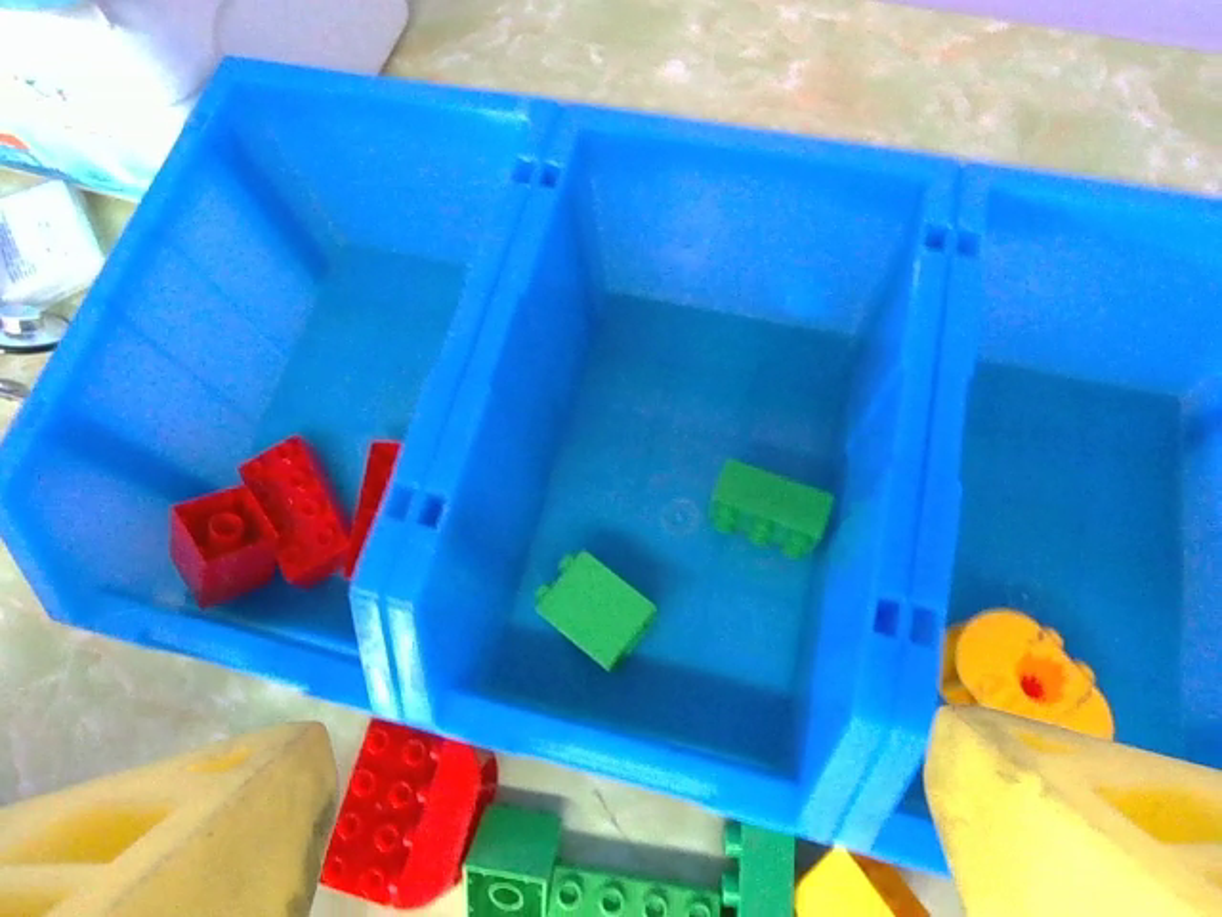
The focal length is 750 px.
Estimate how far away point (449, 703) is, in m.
0.269
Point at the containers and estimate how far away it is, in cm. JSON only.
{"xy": [459, 575], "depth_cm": 25.8}
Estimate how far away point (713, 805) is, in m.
0.253
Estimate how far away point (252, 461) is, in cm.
34.1
